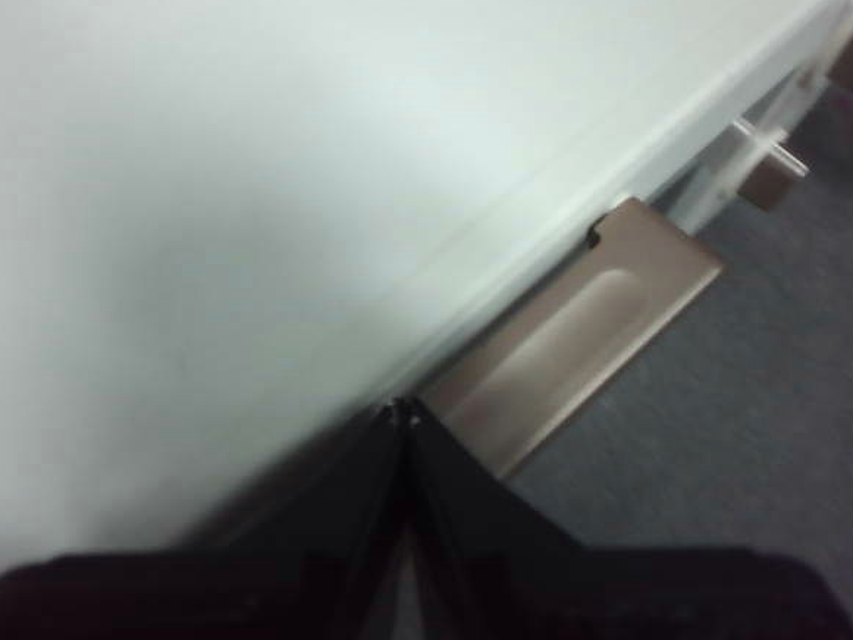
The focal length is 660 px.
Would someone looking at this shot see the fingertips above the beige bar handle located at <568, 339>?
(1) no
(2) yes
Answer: 1
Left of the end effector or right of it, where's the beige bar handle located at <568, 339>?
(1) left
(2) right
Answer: 2
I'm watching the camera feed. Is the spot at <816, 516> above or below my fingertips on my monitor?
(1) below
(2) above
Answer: 1
